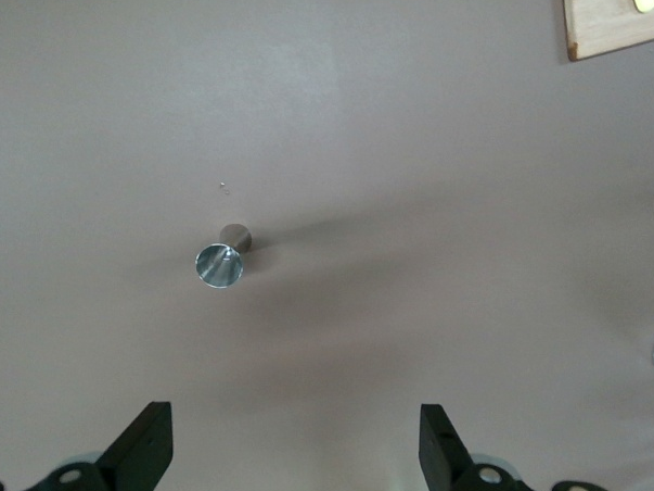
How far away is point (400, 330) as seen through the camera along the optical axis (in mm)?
585

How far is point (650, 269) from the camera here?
0.585 metres

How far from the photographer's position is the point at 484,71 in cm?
50.7

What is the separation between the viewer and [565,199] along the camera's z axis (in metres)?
0.552

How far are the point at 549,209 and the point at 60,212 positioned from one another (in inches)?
24.67

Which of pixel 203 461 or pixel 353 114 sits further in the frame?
pixel 203 461

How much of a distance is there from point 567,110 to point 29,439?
85.4 centimetres

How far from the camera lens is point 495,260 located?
568 mm

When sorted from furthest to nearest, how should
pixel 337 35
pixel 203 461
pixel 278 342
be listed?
pixel 203 461
pixel 278 342
pixel 337 35

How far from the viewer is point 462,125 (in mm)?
521

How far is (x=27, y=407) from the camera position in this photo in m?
0.577

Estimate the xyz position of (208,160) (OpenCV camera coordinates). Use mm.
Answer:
(-144, -104, 513)

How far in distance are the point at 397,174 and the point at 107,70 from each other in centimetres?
36.3

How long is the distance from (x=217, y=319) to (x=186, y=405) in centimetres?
14.2

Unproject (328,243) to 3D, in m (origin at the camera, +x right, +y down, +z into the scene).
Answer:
(0.001, -0.002, 0.548)

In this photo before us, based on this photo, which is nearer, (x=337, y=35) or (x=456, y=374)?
(x=337, y=35)

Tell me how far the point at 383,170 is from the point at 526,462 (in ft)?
1.690

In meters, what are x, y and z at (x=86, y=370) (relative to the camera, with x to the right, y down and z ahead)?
(-0.332, 0.173, 0.570)

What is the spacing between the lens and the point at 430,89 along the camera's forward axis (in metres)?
0.508

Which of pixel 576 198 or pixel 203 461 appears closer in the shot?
pixel 576 198

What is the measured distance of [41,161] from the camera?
50.1 centimetres

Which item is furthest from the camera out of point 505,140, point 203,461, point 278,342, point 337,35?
point 203,461

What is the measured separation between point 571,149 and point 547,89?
83 mm
